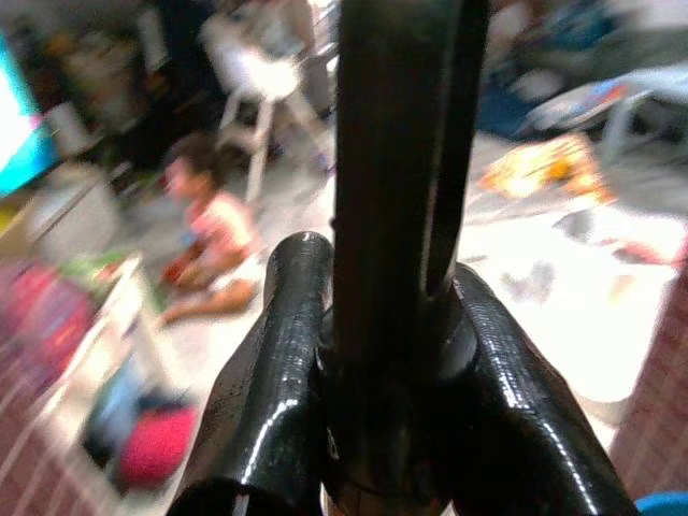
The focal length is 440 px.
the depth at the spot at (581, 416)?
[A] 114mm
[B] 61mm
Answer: B
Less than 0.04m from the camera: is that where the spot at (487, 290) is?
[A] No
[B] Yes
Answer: A
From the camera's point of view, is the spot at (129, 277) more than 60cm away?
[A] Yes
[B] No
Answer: A
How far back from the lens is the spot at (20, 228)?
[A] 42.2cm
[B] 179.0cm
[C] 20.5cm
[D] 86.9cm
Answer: D
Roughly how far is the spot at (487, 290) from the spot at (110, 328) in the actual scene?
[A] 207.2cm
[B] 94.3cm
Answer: B
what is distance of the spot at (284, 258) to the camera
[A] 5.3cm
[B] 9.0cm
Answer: B
